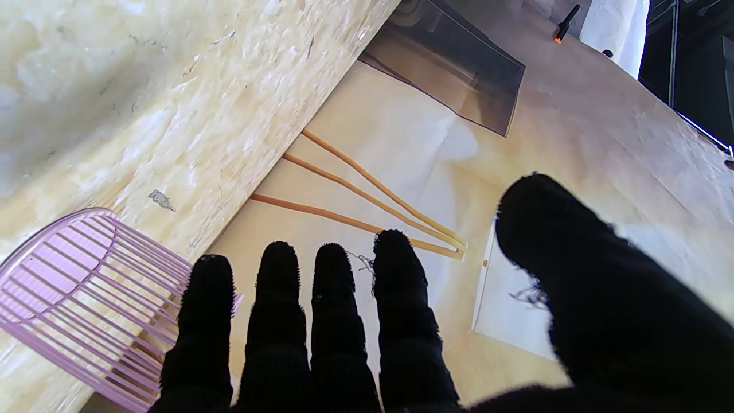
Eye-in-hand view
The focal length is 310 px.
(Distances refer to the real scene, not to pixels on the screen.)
distance from the point at column 371, row 306 to the point at column 35, row 97 is roughly 0.439 metres
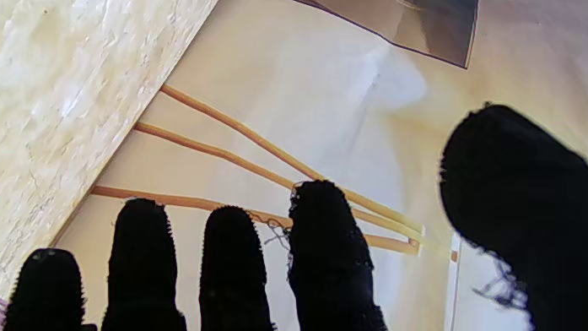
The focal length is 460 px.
distance from the point at column 343, row 165 to the point at column 528, row 114 is roughly 0.314 metres
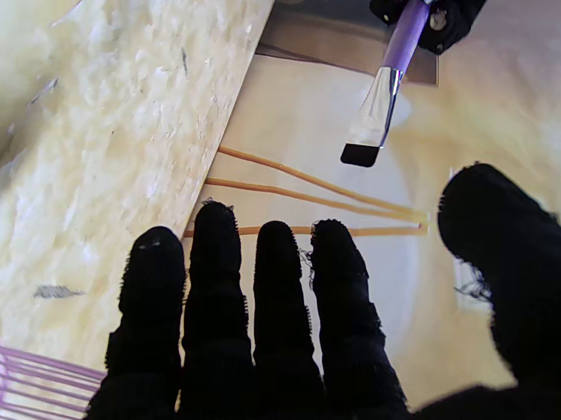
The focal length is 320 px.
distance from the point at column 251, row 143 to the point at column 537, row 53 is roughly 0.686 metres
